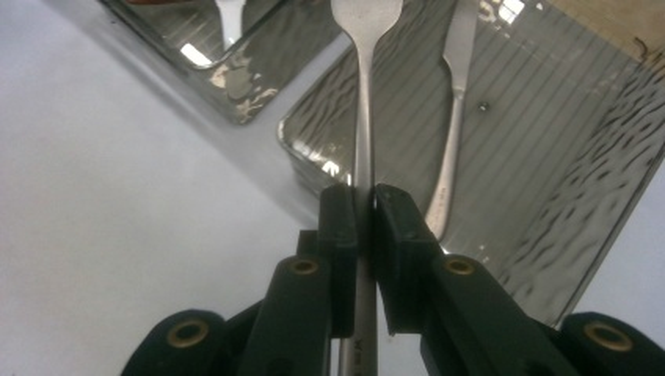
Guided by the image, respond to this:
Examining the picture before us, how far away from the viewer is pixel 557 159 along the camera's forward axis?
0.239m

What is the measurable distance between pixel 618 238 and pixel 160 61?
0.347 metres

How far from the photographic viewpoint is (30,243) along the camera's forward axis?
0.221m

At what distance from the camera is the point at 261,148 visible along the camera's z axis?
0.237m

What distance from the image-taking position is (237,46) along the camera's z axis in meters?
0.168

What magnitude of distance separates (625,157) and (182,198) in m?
0.267

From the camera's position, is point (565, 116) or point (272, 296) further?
point (565, 116)

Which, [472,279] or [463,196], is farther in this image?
[463,196]

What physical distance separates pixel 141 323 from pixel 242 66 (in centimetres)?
16.9

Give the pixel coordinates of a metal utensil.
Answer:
[361, 110]

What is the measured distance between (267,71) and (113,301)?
0.175m

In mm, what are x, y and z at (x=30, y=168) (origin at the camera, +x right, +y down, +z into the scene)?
(-206, -14, 232)

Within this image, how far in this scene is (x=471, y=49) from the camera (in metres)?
0.253

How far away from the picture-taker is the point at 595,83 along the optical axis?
25.3 centimetres

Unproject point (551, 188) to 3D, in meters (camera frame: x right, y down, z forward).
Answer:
(0.152, 0.000, 0.234)

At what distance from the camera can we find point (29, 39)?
0.252 m

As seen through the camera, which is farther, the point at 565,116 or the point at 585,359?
the point at 565,116

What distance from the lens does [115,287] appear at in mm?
217
